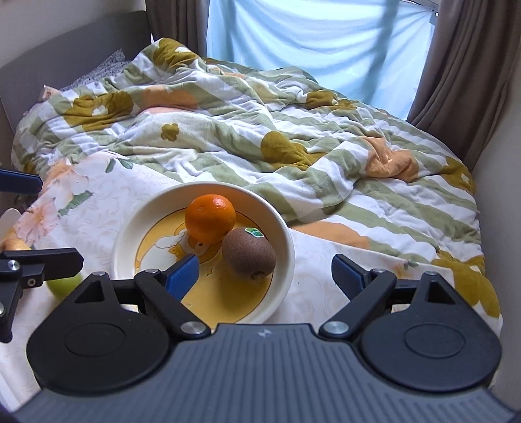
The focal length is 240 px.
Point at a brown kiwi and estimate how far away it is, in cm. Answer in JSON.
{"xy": [249, 254], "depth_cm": 22.7}
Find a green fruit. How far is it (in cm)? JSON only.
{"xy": [63, 288], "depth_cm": 17.7}
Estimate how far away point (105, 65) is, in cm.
97.9
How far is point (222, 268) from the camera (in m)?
0.252
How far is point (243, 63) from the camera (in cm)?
134.9
